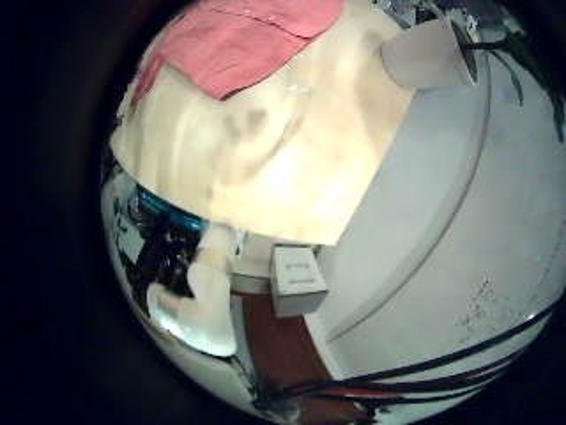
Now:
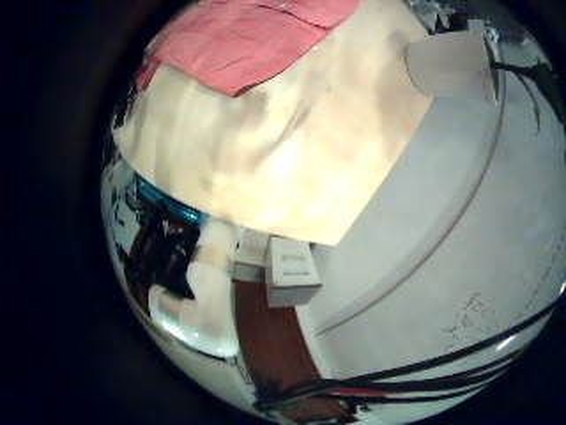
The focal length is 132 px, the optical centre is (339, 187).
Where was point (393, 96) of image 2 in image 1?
[374, 93]
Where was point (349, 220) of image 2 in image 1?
[346, 218]
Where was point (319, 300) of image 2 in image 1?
[327, 306]
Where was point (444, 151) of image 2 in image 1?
[436, 143]
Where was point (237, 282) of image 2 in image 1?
[245, 295]
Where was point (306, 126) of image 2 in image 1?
[294, 129]
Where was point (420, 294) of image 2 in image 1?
[428, 289]
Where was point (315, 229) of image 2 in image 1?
[313, 229]
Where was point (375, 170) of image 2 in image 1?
[366, 166]
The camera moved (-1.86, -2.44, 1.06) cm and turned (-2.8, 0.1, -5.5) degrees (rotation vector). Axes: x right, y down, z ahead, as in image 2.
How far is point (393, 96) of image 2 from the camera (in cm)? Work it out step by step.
In image 1: (374, 93)
Lens distortion: too large to triangulate
Depth by eye ~ 26.9 cm
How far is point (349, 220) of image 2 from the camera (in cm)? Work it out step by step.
In image 1: (346, 218)
Lens distortion: small
Corrected for the turn = (346, 218) rotated by (2.8, -0.1, 5.5) degrees = (343, 212)
Parallax in y = 212 - 220 = -8 px, too small to triangulate
Depth by eye ~ 39.9 cm
